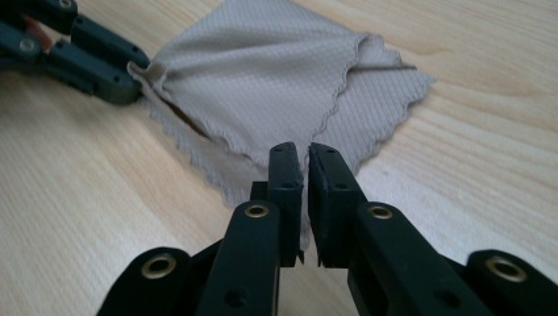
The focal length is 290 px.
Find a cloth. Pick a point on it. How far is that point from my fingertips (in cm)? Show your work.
Where the fingertips would meet: pixel (301, 174), depth ≈ 11.2 cm
Cloth: pixel (267, 77), depth ≈ 15.8 cm
Forward = object depth - fingertip depth = 15.8 - 11.2 = 4.6 cm
Right of the fingertips ≈ -1.5 cm
Down from the fingertips ≈ -5.1 cm
Distance = √(forward² + right² + down²) = √(4.6² + (-1.5)² + (-5.1)²) = 7.0 cm
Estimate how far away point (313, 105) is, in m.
0.14
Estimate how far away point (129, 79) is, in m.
0.15
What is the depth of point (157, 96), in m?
0.16
